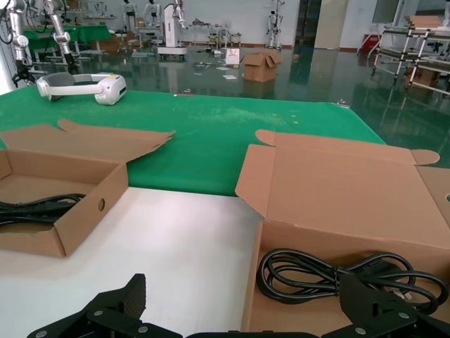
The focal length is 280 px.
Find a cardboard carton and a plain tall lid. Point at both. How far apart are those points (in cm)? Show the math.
Cardboard carton: pixel (261, 63), depth ~ 347.6 cm
Plain tall lid: pixel (350, 188), depth ~ 39.2 cm
Gap in the image plane ~ 140.1 cm
Depth gap = 347.6 - 39.2 = 308.4 cm
Straight-line distance = sqrt(gap in the image plane**2 + depth gap**2) = sqrt(140.1**2 + 308.4**2) = 338.7 cm
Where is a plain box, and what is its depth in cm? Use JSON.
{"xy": [342, 201], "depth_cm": 37.1}
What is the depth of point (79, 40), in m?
4.80
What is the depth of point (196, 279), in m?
0.33
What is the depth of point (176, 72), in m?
4.11
